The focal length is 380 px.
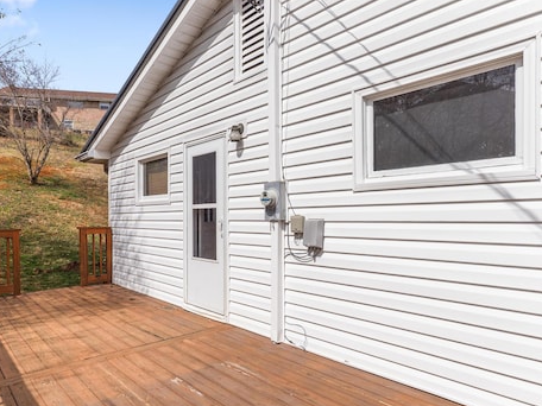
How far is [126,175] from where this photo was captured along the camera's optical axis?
6389 millimetres

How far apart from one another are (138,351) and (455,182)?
2802 millimetres

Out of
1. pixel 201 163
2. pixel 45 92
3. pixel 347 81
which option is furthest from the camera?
pixel 45 92

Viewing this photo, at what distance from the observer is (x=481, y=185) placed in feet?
7.56

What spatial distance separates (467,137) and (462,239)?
0.63 metres

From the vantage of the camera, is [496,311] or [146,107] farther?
[146,107]

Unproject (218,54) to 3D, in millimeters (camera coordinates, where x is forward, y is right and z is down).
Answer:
(4354, -622, -1726)

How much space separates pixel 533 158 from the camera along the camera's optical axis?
6.91 feet

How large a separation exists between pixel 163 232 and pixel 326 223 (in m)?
2.99

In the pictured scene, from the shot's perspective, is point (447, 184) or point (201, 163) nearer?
point (447, 184)

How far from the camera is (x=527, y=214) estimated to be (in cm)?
214

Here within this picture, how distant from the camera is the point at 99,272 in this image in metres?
7.27

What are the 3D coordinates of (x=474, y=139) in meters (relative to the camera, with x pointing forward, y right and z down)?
(2.36, 1.22, -0.38)

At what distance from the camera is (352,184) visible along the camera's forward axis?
9.62 feet

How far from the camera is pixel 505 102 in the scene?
88.4 inches

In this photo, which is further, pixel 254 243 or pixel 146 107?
pixel 146 107

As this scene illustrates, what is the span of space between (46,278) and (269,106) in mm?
6516

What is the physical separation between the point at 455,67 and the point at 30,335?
14.3 ft

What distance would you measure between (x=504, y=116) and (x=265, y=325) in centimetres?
257

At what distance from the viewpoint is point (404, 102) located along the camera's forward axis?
107 inches

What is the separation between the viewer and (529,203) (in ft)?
7.00

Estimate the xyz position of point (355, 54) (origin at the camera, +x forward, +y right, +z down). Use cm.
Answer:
(294, 64, -114)

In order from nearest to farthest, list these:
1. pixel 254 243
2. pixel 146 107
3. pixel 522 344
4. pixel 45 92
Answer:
pixel 522 344 < pixel 254 243 < pixel 146 107 < pixel 45 92
